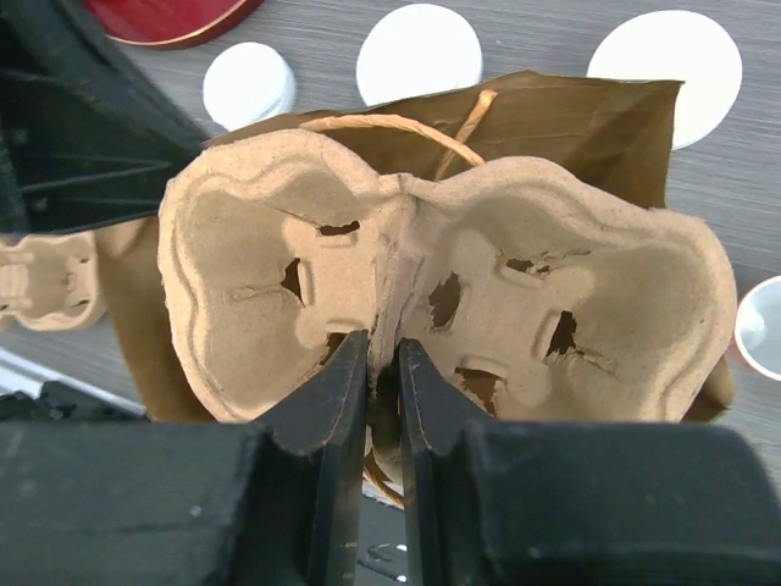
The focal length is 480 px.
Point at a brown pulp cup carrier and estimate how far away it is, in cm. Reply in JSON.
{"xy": [294, 249], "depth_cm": 19.8}
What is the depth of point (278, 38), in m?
0.491
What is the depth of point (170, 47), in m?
0.503
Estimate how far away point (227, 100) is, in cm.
46.3
